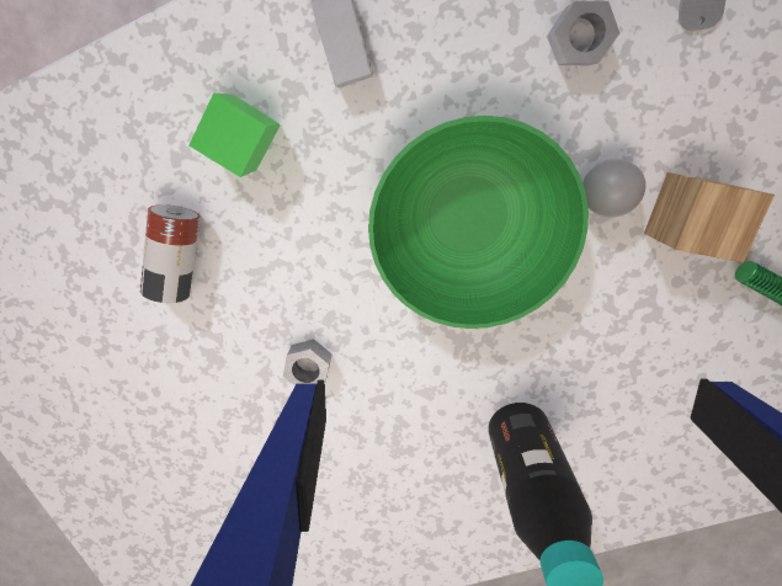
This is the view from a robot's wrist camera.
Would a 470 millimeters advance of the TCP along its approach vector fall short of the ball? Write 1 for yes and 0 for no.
0
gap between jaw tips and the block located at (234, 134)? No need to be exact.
Roughly 242 millimeters
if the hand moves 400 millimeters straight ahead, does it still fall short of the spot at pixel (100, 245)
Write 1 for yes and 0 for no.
0
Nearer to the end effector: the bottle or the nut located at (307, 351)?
The bottle
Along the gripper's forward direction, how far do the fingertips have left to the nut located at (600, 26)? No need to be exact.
Roughly 224 millimeters
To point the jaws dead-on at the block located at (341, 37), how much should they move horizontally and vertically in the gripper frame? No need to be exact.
Left by 52 millimeters; up by 98 millimeters
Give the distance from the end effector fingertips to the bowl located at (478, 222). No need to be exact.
Roughly 234 millimeters
